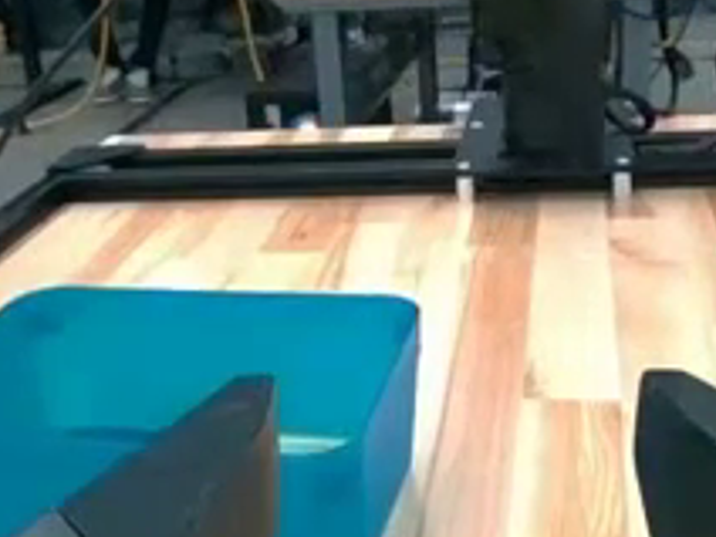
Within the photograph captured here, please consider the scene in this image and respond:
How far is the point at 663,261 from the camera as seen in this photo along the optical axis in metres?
0.637

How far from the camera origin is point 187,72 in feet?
13.653

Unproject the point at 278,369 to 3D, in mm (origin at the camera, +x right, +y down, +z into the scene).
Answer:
(-35, 44, 483)

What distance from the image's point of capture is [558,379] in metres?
0.515

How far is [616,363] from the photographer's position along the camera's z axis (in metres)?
0.529

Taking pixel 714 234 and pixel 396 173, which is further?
pixel 396 173

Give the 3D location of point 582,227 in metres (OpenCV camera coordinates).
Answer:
(0.144, -0.026, 0.701)

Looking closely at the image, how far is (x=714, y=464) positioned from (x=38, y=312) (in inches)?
19.32

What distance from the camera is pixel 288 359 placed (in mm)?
479

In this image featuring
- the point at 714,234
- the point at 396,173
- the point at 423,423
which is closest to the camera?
the point at 423,423

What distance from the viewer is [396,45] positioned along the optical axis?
2.485 m

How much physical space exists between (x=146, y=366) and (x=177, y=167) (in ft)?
1.205

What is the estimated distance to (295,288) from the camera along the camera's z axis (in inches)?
25.40

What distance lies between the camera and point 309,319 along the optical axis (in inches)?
18.39

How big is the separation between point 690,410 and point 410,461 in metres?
0.370

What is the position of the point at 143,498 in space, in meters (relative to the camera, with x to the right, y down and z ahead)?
(-0.015, 0.016, 0.078)

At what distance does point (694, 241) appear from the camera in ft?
2.192

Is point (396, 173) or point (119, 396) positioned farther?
point (396, 173)

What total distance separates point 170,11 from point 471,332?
372.1 cm

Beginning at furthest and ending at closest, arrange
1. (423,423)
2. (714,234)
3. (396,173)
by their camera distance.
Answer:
1. (396,173)
2. (714,234)
3. (423,423)

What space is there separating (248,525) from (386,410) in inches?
12.00

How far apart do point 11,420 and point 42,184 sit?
33.9cm
